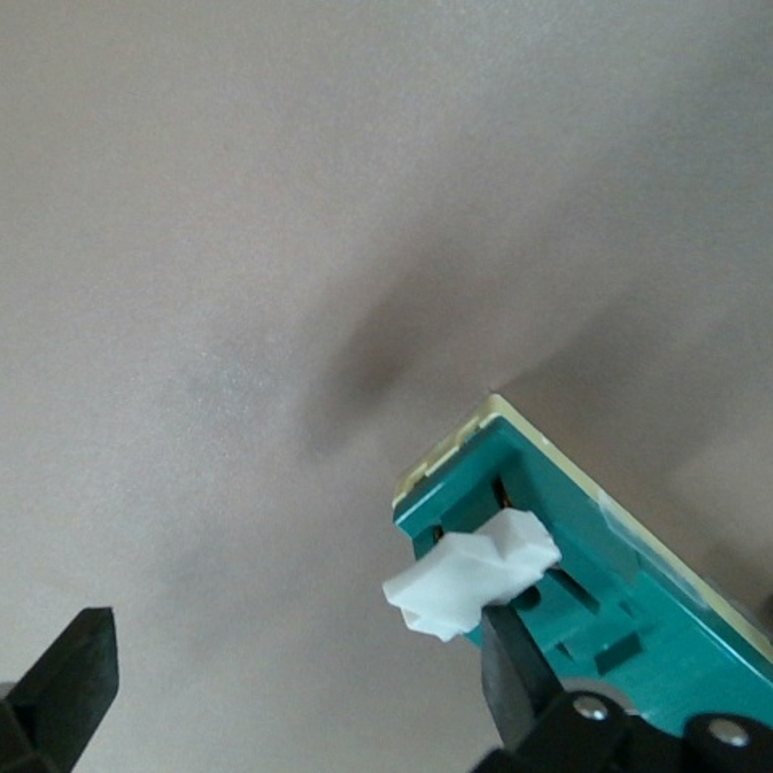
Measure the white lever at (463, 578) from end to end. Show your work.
Real size ≈ 4.1 cm
Endpoints: (405, 623), (540, 521)
Apparent size = √((540 − 405)² + (623 − 521)²) = 169 px
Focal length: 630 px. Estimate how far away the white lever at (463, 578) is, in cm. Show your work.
Depth = focal length × real size ÷ apparent size = 630 × 4.1 ÷ 169 = 15.3 cm
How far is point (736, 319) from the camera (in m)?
0.16
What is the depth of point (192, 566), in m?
0.23
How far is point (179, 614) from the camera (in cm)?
23.7
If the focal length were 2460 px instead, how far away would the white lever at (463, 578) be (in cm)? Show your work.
Depth = focal length × real size ÷ apparent size = 2460 × 4.1 ÷ 169 = 59.7 cm
